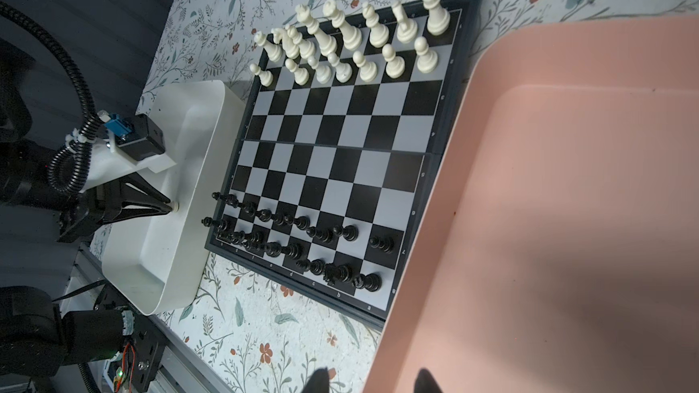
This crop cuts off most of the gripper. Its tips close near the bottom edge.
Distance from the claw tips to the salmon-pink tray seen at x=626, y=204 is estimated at 0.170 meters.
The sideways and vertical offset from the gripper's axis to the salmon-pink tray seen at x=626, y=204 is 0.146 meters right and 0.030 meters up.
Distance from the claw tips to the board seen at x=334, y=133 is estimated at 0.204 meters.
